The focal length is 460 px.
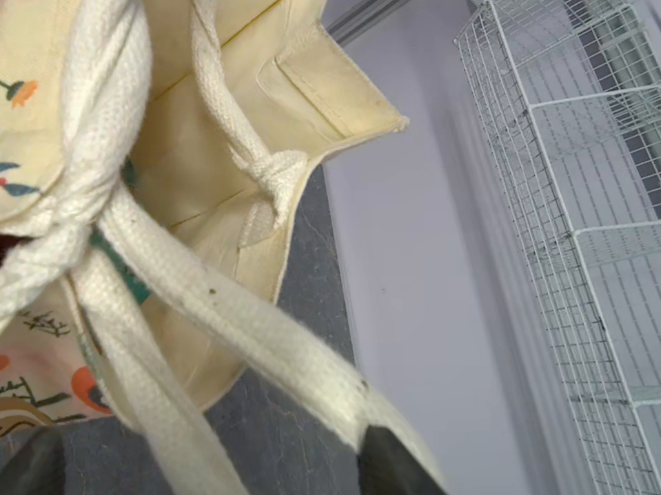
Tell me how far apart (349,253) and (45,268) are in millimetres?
645

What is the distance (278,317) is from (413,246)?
588 mm

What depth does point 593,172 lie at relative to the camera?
0.568 metres

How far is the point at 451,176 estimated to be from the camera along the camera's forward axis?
0.669 metres

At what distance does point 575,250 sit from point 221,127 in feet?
1.087

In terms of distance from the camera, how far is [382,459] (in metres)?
0.093

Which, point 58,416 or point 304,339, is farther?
point 58,416

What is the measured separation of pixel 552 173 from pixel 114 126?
404 millimetres

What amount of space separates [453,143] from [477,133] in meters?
0.030

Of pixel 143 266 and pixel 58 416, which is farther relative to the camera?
pixel 58 416

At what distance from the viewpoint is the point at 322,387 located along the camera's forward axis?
104 mm

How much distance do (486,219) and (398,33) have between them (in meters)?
0.302

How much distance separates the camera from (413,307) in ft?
2.218

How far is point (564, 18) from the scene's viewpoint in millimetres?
591

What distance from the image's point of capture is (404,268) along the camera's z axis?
0.689m

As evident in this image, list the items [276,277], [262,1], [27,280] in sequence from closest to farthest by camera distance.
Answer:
[27,280]
[276,277]
[262,1]

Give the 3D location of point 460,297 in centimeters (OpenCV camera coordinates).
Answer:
(15.0, 5.4, 64.6)

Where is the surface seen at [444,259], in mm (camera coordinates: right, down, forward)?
(137, 11, 661)

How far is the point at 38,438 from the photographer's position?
0.258 feet

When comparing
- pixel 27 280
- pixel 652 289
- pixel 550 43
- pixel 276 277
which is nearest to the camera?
pixel 27 280

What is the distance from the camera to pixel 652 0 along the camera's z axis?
1.783ft

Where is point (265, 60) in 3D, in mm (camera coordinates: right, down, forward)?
(-34, -93, 238)
